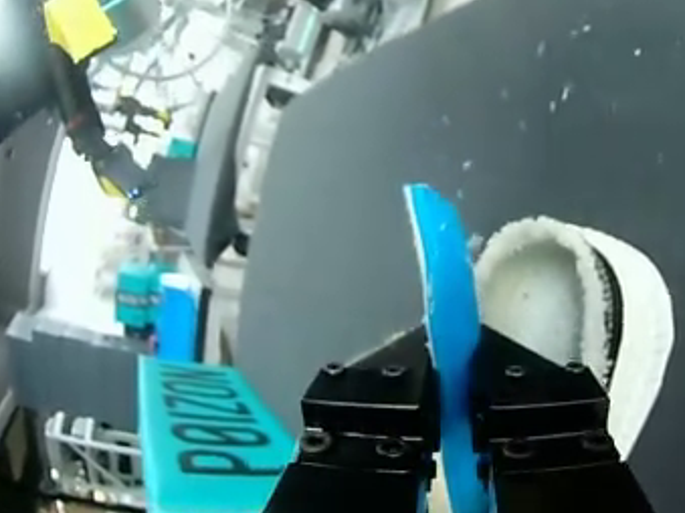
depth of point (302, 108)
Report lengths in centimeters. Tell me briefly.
It's about 57.5 cm away.
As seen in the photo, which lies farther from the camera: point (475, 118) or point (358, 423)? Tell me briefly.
My answer is point (475, 118).
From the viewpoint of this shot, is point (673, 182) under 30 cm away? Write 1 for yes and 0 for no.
1
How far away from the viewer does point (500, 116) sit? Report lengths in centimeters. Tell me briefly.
22.3 cm or so.
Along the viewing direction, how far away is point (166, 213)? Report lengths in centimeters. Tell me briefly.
Estimated at 207.0 cm.
